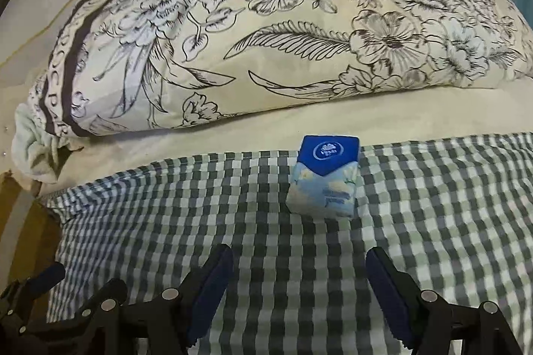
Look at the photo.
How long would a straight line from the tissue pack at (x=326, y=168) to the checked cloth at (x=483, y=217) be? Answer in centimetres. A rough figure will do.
15 cm
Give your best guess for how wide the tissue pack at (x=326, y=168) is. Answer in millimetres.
53 mm
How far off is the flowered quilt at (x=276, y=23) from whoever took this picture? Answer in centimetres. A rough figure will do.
20 cm
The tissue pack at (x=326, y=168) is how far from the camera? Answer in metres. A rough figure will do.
0.19 m
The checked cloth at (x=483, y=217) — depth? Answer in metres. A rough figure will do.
0.15 m
